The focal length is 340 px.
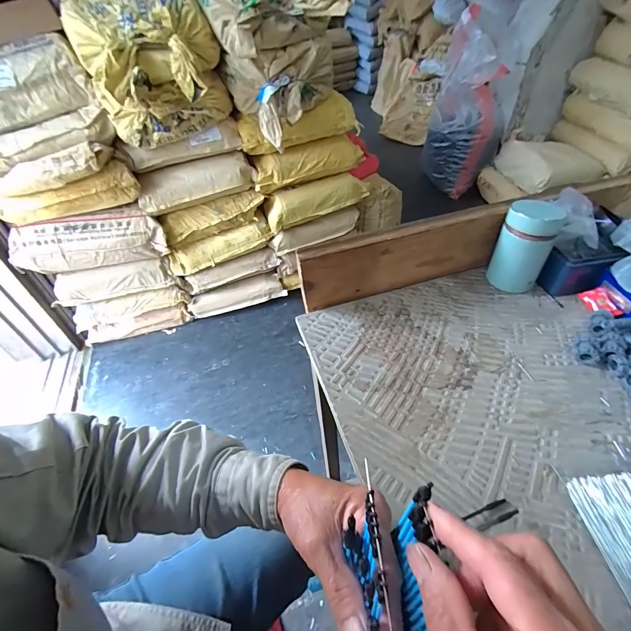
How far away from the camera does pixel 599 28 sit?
1.611 meters

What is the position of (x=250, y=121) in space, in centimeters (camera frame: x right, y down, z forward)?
(-21.1, -63.5, 110.5)

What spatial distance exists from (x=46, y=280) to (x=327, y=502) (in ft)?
4.495

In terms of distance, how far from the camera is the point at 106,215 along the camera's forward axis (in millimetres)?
1147

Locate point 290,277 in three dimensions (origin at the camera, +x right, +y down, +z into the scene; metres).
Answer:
(-0.108, -0.172, 1.531)

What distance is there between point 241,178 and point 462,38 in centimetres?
169.8

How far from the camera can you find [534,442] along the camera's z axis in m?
0.337

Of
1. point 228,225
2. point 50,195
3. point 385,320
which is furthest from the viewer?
point 228,225

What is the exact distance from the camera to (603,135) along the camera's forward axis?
5.458 feet

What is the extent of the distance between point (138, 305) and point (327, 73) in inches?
42.86

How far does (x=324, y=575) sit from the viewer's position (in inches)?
8.38

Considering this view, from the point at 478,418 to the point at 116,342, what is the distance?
4.775ft

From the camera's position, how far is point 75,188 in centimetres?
104.1

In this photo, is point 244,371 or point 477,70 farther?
point 477,70

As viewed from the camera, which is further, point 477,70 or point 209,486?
point 477,70

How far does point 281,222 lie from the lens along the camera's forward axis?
1.327m

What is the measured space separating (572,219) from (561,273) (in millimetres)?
70

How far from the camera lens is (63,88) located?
934mm

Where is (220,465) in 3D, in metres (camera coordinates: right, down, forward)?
(-0.080, 0.127, 0.299)

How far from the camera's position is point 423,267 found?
0.494 meters

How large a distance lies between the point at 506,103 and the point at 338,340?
206.5 centimetres

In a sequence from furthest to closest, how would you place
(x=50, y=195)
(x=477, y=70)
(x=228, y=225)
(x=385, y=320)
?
(x=477, y=70) → (x=228, y=225) → (x=50, y=195) → (x=385, y=320)

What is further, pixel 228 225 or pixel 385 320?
pixel 228 225
